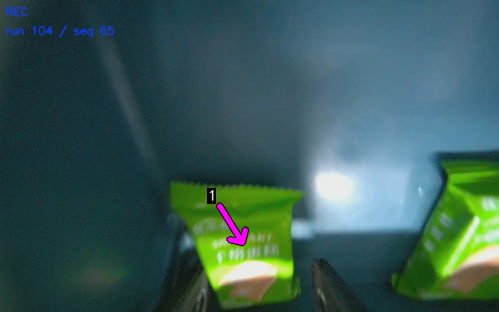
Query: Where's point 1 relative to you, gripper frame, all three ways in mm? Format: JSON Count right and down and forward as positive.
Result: {"right_mm": -4, "down_mm": -19, "forward_mm": -6}
